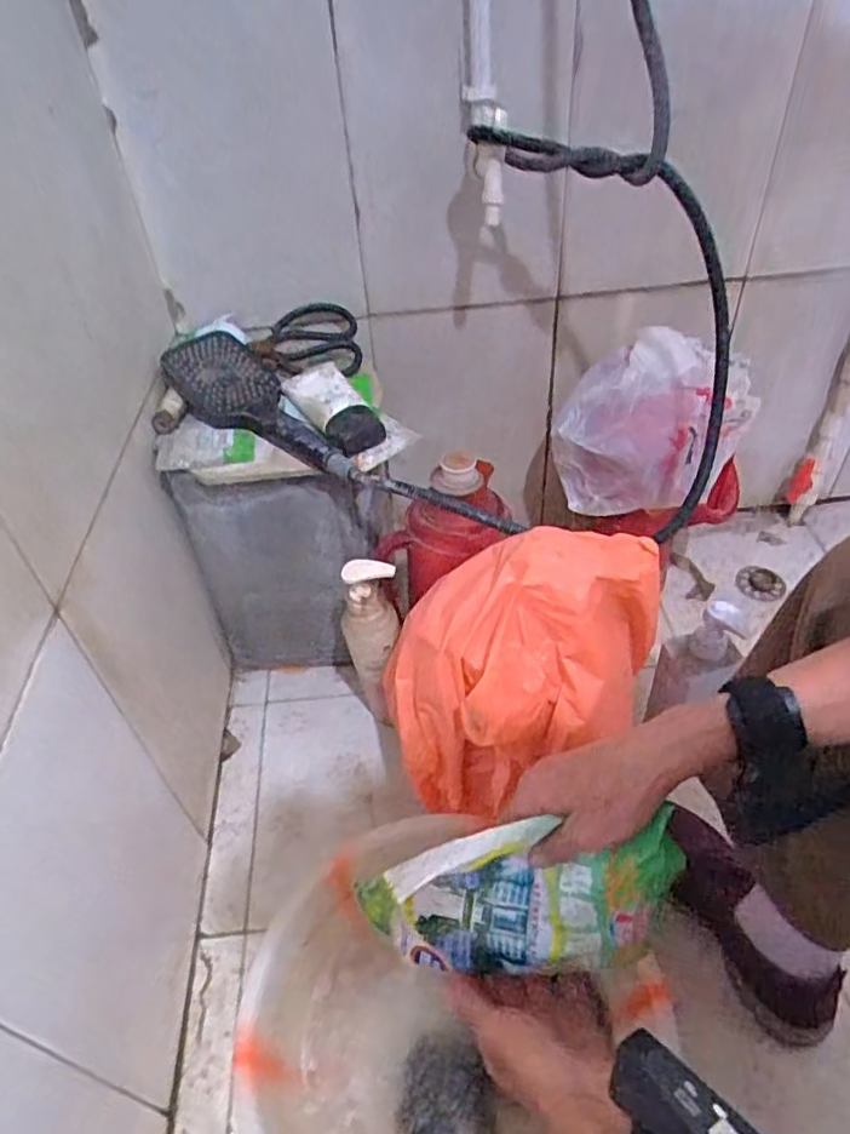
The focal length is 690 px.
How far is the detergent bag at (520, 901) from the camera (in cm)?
44.4
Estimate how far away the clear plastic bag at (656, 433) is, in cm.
85.1
